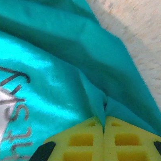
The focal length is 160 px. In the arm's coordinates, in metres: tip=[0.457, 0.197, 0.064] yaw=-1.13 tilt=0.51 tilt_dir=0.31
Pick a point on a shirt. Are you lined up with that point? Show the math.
Shirt: pixel (103, 108)
Going straight down, the gripper lands at: (100, 109)
Gap right in the picture ≈ 0.000 m
Gap up in the picture ≈ 0.009 m
Picture right, in the arm's axes = (cos(yaw), sin(yaw)) = (cos(-1.13), sin(-1.13)) = (0.427, -0.904)
Picture up, in the arm's axes = (-sin(yaw), cos(yaw)) = (0.904, 0.427)
Move = gap right × picture right + gap up × picture up = 0.000 × (0.427, -0.904) + 0.009 × (0.904, 0.427) = (0.008, 0.004) m
New position = tip + move = (0.457, 0.197) + (0.008, 0.004) = (0.465, 0.201) m
Distance to move = √(0.008² + 0.004²) = 0.009 m
Lined up (within 0.02 m)? 0.009 < 0.02, so yes
